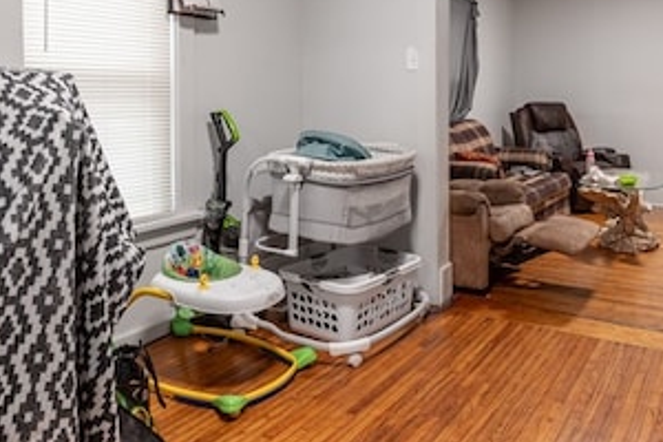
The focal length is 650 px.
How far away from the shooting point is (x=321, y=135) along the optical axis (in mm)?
2974

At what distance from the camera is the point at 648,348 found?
2943mm

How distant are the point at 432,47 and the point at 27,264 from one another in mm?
2470

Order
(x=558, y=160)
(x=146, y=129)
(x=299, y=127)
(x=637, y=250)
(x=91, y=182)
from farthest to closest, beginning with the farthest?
(x=558, y=160)
(x=637, y=250)
(x=299, y=127)
(x=146, y=129)
(x=91, y=182)

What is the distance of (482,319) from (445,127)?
1.00 meters

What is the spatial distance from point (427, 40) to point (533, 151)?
2937 millimetres

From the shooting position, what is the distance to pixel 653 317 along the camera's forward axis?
10.9 feet

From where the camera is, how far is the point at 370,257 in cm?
343

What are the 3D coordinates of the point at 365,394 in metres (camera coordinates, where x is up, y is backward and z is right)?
(-0.64, -2.60, 0.14)

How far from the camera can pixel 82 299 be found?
1.29m

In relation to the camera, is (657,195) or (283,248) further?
(657,195)

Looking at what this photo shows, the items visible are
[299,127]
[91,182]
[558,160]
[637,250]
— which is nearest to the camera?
[91,182]

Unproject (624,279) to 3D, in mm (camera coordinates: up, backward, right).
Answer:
(-342, -3960, 1797)

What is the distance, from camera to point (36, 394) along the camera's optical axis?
48.8 inches

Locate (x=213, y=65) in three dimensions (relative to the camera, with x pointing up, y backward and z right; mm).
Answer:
(775, -3127, -578)

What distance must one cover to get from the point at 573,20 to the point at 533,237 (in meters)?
3.81

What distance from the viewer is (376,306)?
10.1ft

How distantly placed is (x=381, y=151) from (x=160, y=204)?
3.66ft

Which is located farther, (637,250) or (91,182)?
(637,250)

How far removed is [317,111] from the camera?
3.65 meters

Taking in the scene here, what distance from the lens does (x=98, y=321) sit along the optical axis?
1.30m

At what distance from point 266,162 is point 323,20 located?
1.10 m
